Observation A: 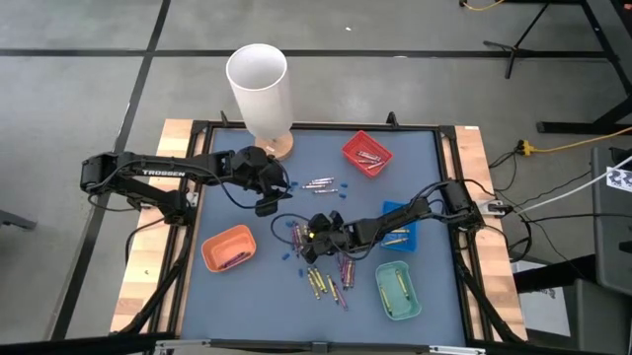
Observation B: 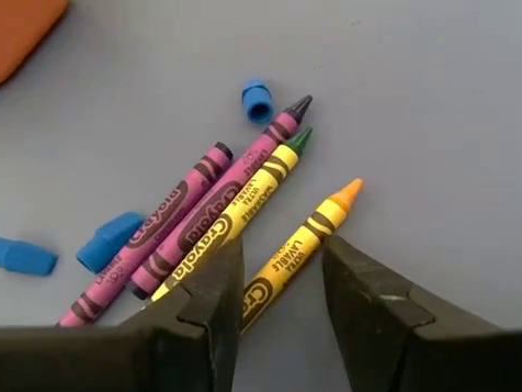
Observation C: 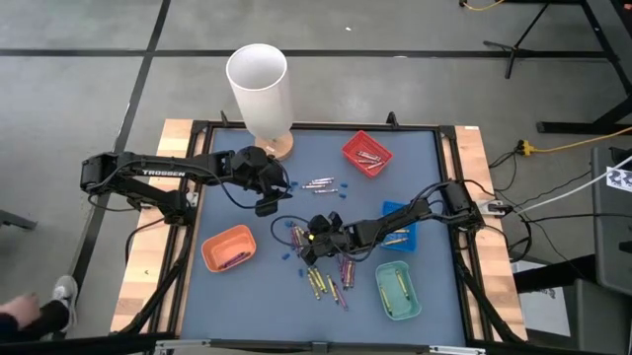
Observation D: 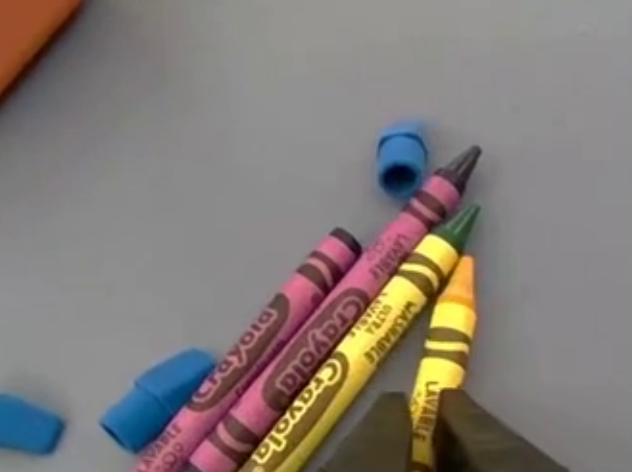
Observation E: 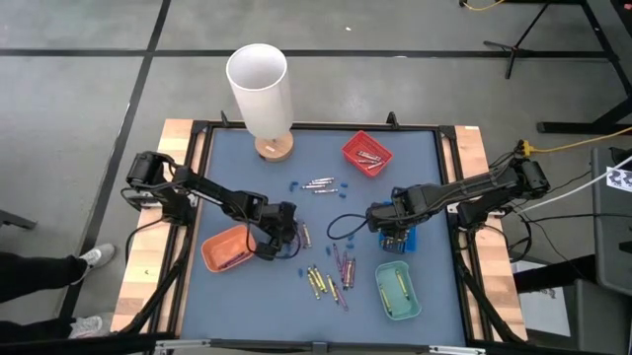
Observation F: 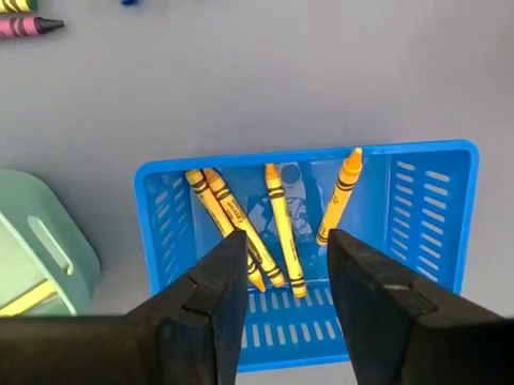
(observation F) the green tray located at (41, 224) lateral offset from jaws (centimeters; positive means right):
-11.5
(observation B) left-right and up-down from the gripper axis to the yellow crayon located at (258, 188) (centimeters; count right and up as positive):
[-0.9, 1.7]
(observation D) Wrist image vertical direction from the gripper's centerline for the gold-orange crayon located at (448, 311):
up
